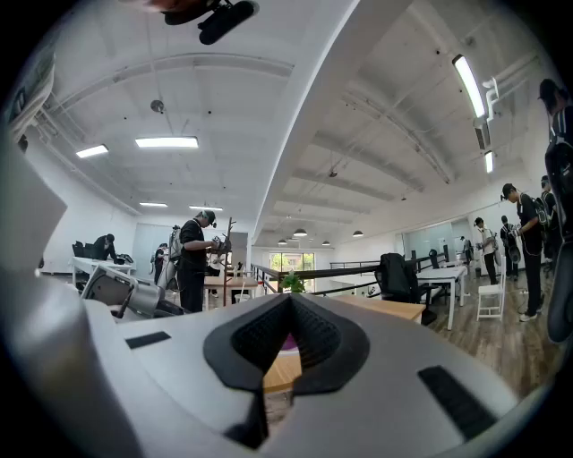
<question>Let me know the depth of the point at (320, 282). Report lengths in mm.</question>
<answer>5955 millimetres.</answer>
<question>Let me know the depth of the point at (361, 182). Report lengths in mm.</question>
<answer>3929 millimetres.</answer>
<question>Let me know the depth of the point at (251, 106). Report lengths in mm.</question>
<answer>1781 millimetres.</answer>
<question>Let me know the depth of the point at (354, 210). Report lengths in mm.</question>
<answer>5456 millimetres.</answer>
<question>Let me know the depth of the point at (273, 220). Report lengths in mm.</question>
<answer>5908 millimetres.</answer>
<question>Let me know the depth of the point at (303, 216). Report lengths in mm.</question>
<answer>5681 millimetres.</answer>
